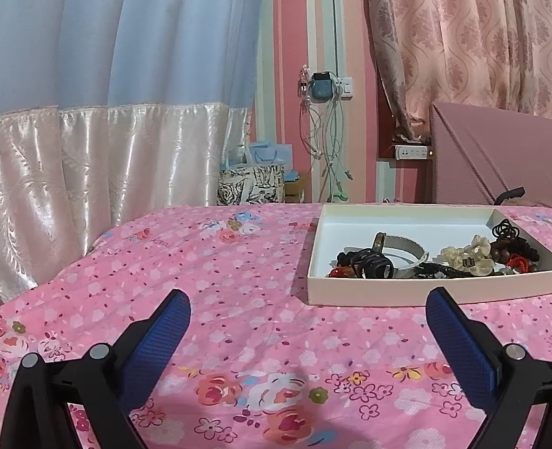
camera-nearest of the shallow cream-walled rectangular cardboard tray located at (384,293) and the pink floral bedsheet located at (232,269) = shallow cream-walled rectangular cardboard tray
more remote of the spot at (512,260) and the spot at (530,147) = spot at (530,147)
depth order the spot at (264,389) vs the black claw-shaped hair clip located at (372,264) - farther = black claw-shaped hair clip located at (372,264)
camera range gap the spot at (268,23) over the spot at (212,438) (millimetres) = 911
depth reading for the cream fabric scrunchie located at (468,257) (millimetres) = 293
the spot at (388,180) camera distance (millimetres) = 1200
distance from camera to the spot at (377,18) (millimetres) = 908
